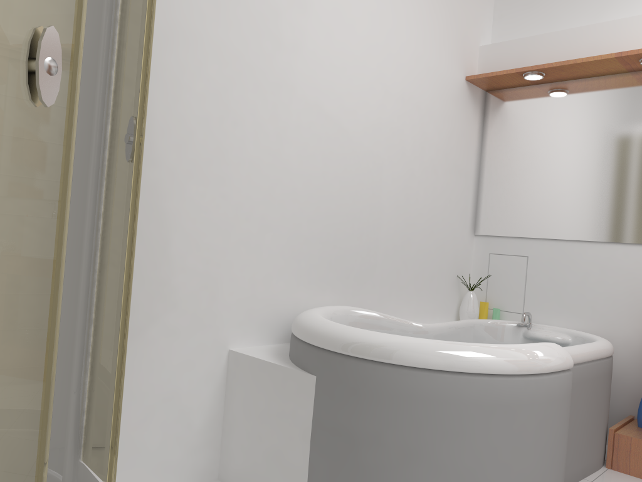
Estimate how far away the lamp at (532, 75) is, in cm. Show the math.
Edges: (523, 76), (544, 76)
Physical span ≈ 11.6 cm
Span in the image = 544 - 523 = 21 px
Focal length ≈ 560 px
Depth = focal length × physical span / span in the image = 560 × 11.6 / 21 = 309.3 cm
